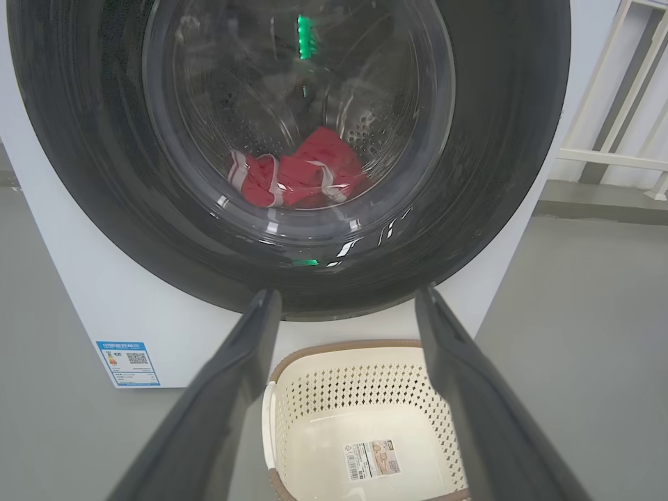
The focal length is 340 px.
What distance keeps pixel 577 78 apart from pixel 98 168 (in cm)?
48.6

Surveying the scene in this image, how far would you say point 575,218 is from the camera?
4.006 ft

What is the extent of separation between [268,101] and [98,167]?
0.691ft

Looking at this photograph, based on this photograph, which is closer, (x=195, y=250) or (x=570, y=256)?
(x=195, y=250)

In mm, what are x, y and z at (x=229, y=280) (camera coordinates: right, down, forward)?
(-123, 36, 401)

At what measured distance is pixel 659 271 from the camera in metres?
0.967

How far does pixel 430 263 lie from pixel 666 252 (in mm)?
1202

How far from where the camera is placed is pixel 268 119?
44.7 centimetres

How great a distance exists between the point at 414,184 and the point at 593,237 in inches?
42.73

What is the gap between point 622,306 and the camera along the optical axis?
0.840 metres

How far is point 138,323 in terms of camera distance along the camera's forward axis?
0.486 meters

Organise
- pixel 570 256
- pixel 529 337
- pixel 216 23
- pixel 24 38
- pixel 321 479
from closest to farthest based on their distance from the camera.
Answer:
pixel 24 38, pixel 216 23, pixel 321 479, pixel 529 337, pixel 570 256

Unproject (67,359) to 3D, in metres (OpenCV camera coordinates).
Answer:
(-0.492, 0.202, 0.625)

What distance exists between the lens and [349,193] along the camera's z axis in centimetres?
47.1

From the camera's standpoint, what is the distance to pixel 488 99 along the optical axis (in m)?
0.311

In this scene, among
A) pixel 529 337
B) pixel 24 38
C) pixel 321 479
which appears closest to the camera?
pixel 24 38

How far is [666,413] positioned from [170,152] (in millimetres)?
944

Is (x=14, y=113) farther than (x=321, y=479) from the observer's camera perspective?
No

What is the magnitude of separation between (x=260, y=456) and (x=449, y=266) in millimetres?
394

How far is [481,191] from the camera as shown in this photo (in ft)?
1.150

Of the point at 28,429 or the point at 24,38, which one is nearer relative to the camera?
the point at 24,38

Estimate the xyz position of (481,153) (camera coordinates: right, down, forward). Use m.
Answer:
(0.150, -0.098, 0.334)

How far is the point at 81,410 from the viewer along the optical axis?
0.552 m
